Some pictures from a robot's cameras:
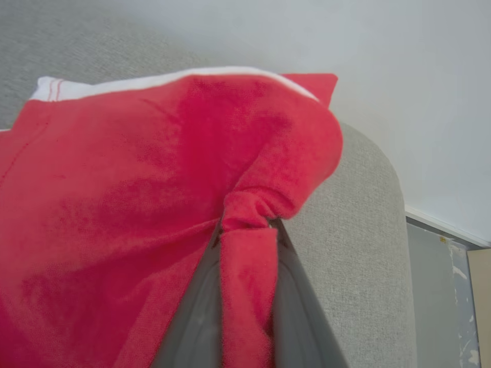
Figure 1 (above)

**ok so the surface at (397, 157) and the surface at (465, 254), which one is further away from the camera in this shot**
the surface at (465, 254)

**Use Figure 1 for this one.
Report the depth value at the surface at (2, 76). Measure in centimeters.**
16.5cm

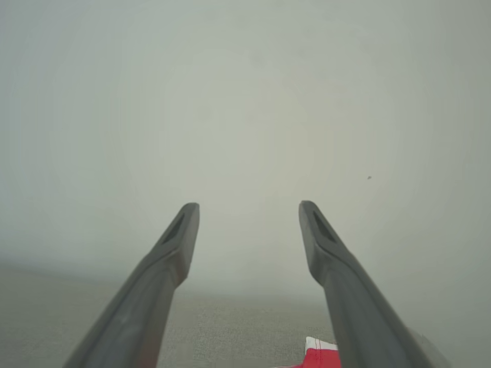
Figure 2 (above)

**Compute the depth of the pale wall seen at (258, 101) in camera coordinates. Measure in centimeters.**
45.3cm

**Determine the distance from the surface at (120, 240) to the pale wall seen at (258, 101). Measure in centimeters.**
41.6cm

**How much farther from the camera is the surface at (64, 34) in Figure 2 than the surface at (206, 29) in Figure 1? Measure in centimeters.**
15.9cm

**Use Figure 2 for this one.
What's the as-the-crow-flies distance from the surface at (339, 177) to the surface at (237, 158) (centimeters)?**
19.3cm

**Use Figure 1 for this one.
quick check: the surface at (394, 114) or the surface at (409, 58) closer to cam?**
the surface at (409, 58)

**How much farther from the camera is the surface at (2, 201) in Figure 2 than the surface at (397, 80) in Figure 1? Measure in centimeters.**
24.1cm

